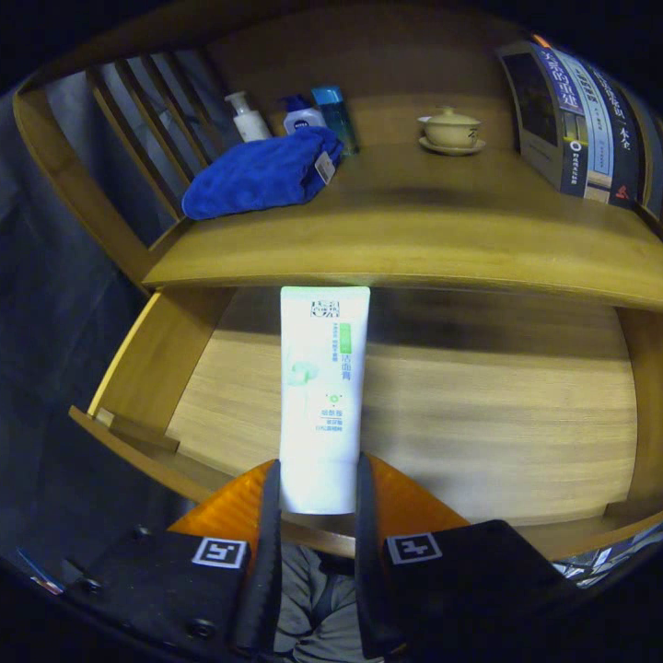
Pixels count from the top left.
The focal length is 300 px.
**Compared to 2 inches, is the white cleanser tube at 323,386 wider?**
No.

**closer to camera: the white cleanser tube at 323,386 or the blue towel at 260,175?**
The white cleanser tube.

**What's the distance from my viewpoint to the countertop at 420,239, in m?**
0.212 meters.

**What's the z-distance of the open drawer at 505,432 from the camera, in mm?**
226 millimeters.

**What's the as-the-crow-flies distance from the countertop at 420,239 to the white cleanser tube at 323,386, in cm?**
16.0 centimeters.

